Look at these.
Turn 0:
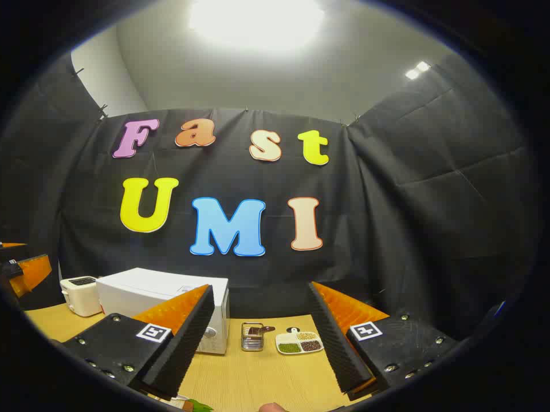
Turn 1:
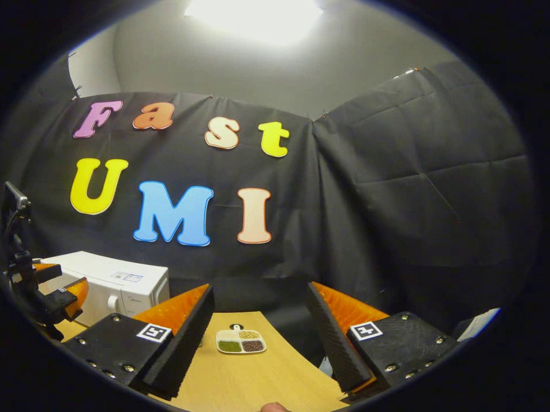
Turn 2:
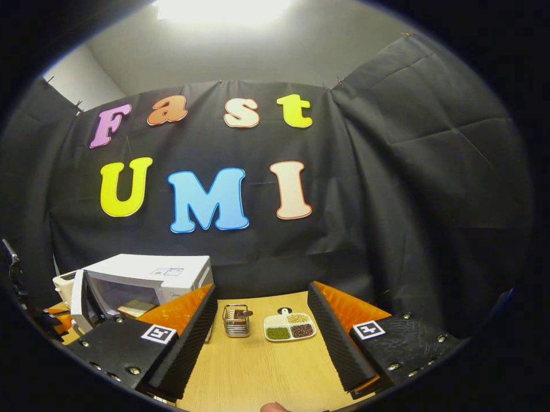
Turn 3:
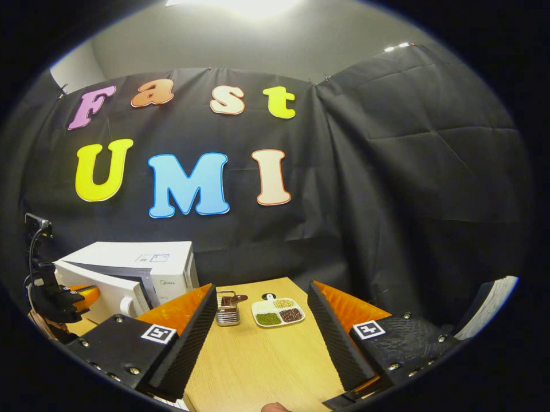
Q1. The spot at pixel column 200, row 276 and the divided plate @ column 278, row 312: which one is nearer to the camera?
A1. divided plate @ column 278, row 312

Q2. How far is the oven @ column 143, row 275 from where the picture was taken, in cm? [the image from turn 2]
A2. 37.2

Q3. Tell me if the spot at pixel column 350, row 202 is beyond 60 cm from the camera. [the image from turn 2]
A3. Yep.

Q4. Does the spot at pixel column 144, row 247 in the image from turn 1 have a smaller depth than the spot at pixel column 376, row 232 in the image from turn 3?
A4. Yep.

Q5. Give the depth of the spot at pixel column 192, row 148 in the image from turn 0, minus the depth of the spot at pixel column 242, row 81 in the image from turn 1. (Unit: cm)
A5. -47.6

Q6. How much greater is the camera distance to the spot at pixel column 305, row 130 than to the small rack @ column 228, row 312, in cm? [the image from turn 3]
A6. 52.4

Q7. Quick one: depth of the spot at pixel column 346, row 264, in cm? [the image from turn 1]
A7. 76.2

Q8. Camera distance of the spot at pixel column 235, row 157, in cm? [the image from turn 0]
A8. 93.2

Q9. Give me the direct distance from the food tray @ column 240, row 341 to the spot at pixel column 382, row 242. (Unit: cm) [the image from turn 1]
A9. 67.7

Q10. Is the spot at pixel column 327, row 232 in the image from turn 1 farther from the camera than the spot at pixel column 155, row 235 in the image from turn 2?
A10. Yep.

